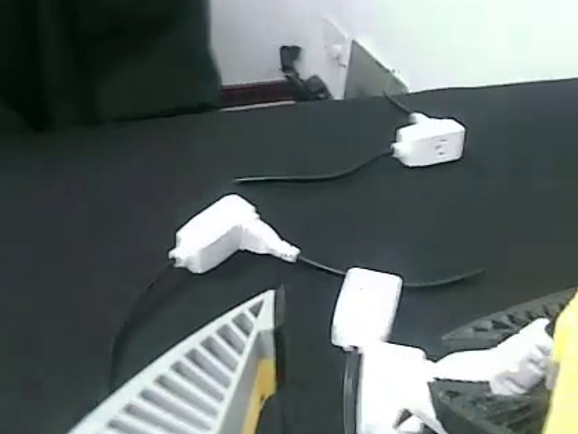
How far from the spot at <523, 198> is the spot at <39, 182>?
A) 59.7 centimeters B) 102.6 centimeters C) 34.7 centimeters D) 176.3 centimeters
C) 34.7 centimeters

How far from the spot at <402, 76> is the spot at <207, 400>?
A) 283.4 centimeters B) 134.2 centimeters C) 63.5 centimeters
B) 134.2 centimeters

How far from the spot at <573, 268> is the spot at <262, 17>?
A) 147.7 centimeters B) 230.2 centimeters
A) 147.7 centimeters

